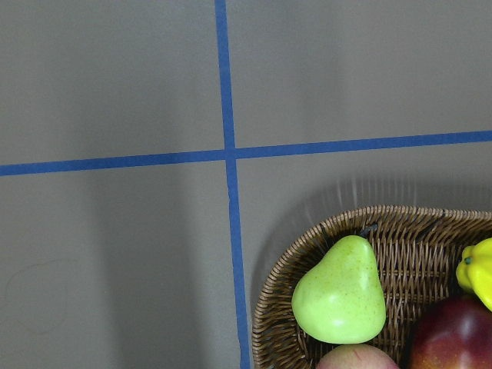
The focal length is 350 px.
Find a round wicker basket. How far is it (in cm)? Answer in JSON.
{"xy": [417, 242], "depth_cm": 33.5}
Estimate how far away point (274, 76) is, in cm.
33.1
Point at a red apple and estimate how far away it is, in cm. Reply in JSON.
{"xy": [451, 338], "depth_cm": 28.3}
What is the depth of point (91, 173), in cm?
33.8
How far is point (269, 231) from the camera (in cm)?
34.3
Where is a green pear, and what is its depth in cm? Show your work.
Location: (339, 307)
Edges: (327, 252), (347, 343)
Span in the image = √((347 − 327)² + (343 − 252)²) = 93 px
Real span ≈ 7.3 cm
Distance from the camera = focal length × real span ÷ span in the image = 350 × 7.3 ÷ 93 = 27.5 cm
